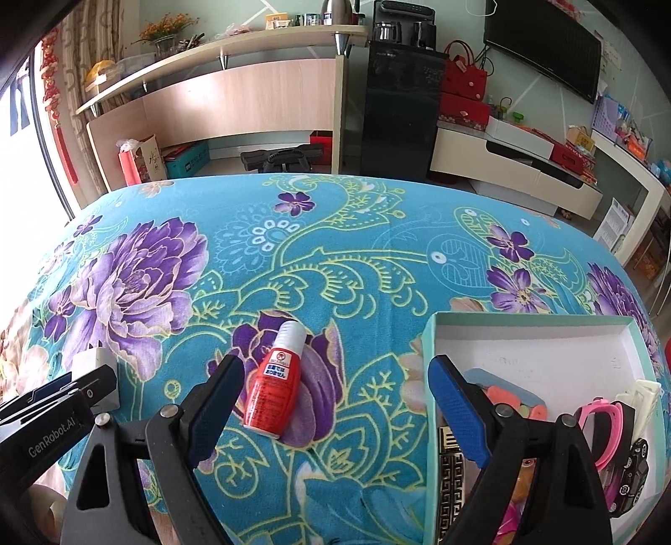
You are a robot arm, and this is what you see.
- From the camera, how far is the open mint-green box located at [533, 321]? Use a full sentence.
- The z-distance from the camera to the open mint-green box located at [533, 321] is 15.3 cm.
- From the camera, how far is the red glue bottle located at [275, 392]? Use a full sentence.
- The z-distance from the camera to the red glue bottle located at [275, 392] is 13.3 cm.
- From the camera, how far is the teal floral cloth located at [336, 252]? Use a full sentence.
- The z-distance from the camera to the teal floral cloth located at [336, 252] is 22.3 cm.
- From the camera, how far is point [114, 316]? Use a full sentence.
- The z-distance from the camera to point [114, 316] is 17.1 cm.
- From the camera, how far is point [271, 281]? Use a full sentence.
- The z-distance from the camera to point [271, 281] is 20.2 cm.
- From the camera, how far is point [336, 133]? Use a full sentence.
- The z-distance from the camera to point [336, 133] is 76.4 cm.
